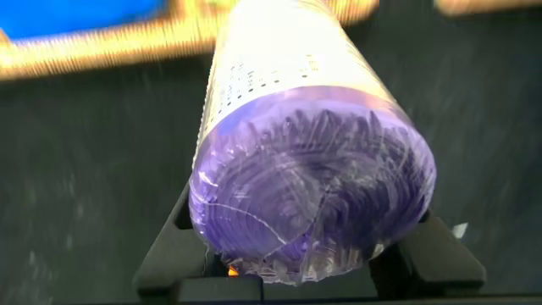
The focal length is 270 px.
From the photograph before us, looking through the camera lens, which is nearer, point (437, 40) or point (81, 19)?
point (81, 19)

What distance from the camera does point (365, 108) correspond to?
54mm

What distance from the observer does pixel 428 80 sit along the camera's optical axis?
0.296 metres

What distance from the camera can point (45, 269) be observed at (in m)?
0.276

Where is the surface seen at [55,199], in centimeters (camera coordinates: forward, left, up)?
(26.3, 20.4, -4.7)

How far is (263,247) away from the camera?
68mm

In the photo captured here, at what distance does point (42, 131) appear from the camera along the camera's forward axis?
24.9cm

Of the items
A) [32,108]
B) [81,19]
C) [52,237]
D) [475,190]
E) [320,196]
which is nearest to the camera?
[320,196]

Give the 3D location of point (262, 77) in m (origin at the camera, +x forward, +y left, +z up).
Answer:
(0.065, 0.001, 0.017)

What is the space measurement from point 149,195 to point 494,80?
0.400 m

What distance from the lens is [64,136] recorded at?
0.828 feet

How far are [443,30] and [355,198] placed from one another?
0.313 m

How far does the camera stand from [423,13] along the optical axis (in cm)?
28.0

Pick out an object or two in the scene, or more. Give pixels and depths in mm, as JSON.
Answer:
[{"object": "purple-topped roll", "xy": [305, 161], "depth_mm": 57}]

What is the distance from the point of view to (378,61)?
28.3 centimetres

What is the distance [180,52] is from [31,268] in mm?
263

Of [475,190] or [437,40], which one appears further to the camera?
[475,190]
